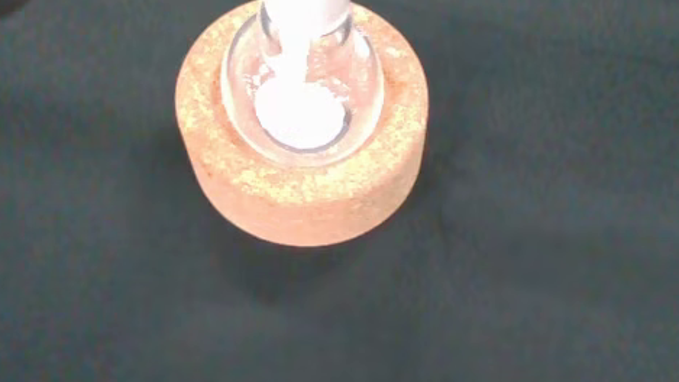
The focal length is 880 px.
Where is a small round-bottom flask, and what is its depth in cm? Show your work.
Pixel: (303, 93)
Edges: (226, 54), (375, 54)
Apparent size = 375 - 226 = 149 px
Physical size ≈ 4.4 cm
Depth = focal length * physical size / apparent size = 880 * 4.4 / 149 = 26.0 cm
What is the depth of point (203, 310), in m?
0.28
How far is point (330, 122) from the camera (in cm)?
26.4
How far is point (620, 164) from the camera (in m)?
0.31
